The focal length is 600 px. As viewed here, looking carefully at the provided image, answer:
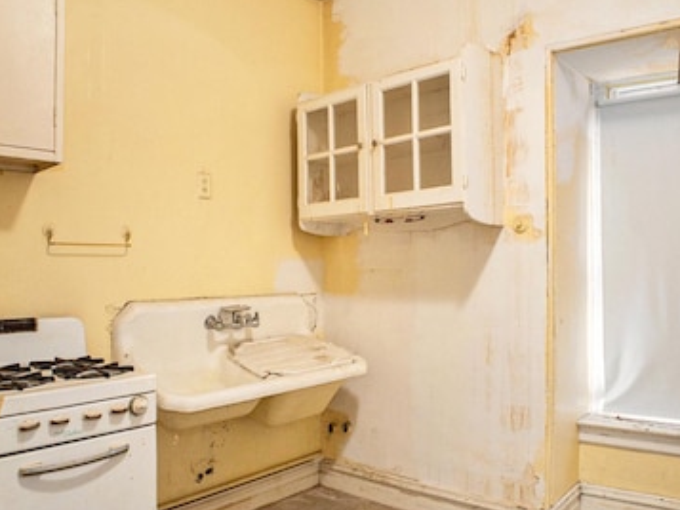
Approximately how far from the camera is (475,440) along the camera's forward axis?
267cm

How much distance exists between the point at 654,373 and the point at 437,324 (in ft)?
3.51

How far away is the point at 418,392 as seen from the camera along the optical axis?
291 centimetres

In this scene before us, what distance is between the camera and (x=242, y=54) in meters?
3.02

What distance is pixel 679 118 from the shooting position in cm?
264

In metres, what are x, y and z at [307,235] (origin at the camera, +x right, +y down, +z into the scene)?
(-0.16, -0.11, 3.30)

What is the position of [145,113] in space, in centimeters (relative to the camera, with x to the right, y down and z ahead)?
(-81, -61, 269)

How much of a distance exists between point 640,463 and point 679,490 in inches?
7.2

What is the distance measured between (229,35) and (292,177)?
0.75m

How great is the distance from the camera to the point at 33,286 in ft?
7.87

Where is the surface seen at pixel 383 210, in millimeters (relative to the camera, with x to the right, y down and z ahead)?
(206, -200, 2669)

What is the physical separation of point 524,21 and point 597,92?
62cm

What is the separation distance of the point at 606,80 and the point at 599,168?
0.43 meters

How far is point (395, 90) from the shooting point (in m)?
2.69

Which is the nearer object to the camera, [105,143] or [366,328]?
[105,143]

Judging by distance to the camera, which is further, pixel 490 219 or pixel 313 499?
pixel 313 499

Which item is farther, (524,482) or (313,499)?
(313,499)

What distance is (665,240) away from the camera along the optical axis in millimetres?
2670

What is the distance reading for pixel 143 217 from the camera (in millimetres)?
2685

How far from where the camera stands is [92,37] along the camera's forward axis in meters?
2.55

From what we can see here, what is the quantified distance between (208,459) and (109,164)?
1.37 meters
